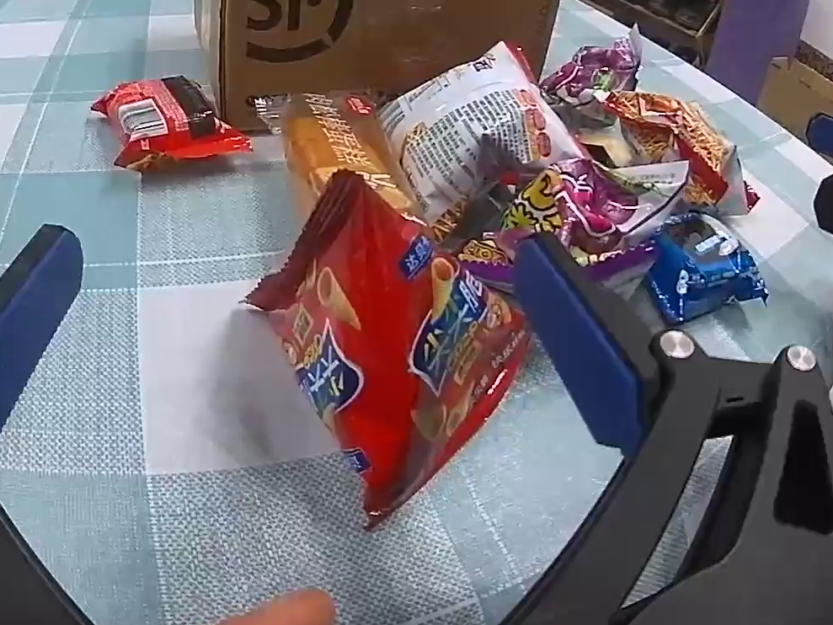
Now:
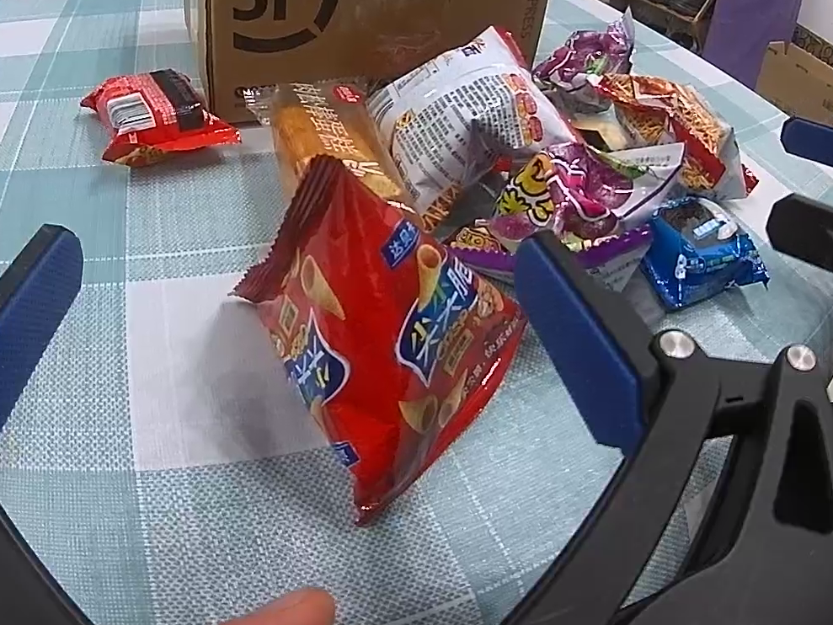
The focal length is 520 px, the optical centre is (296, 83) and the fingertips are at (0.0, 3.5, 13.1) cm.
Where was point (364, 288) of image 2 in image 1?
[380, 299]
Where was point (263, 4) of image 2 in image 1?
[277, 14]
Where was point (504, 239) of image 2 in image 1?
[510, 252]
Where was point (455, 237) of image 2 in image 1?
[462, 249]
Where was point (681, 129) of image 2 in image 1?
[685, 146]
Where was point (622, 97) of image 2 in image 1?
[628, 113]
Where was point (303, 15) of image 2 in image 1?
[316, 26]
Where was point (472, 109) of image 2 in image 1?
[483, 124]
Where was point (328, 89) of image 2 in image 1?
[340, 100]
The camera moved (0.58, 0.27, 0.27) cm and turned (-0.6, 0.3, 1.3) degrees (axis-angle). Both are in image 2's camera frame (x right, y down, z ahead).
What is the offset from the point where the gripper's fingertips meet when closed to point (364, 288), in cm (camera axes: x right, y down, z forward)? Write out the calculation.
In image 1: (380, 299)
Lens distortion: too large to triangulate
Estimated depth ≈ 12.9 cm
Right of the camera ≈ 1.8 cm
Down from the camera ≈ 5.4 cm
From the fingertips = (right, down, depth) - fingertips = (1.8, 5.4, 12.9) - (0.0, 3.5, 13.1) = (1.8, 1.9, -0.2) cm
If I closed now, would that point be between the fingertips? no
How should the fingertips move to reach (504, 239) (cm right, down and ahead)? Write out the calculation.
In image 1: (510, 252)
Lens distortion: too large to triangulate
Estimated depth ≈ 20.3 cm
Right of the camera ≈ 8.9 cm
Down from the camera ≈ 6.7 cm
From the fingertips = (right, down, depth) - fingertips = (8.9, 6.7, 20.3) - (0.0, 3.5, 13.1) = (8.9, 3.2, 7.2) cm
If I closed now, would that point be between the fingertips? no
